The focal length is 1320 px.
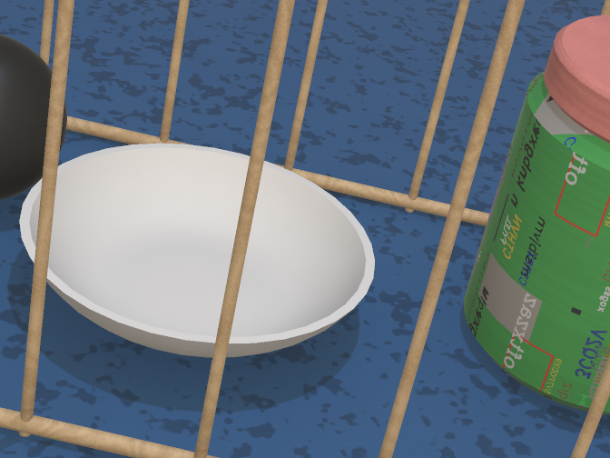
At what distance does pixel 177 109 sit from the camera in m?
0.54

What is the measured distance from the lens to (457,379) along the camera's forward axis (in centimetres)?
42.0

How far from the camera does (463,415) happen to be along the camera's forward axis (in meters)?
0.41

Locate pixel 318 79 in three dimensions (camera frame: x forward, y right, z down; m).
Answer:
(0.586, 0.006, -0.066)

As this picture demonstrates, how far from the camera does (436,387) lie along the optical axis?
1.358 ft

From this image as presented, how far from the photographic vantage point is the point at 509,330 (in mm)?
414

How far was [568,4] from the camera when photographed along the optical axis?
72.5cm

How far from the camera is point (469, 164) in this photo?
30.2cm

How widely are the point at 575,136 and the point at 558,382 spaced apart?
0.08 meters

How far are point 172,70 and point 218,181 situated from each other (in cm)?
5.0

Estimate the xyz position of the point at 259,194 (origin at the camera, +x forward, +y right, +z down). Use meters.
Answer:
(0.462, -0.016, -0.012)

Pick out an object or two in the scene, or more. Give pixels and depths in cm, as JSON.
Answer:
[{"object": "bowl", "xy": [179, 246], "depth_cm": 44.7}, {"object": "jar", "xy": [608, 216], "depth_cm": 37.8}]

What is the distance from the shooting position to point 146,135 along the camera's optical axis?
0.50 meters
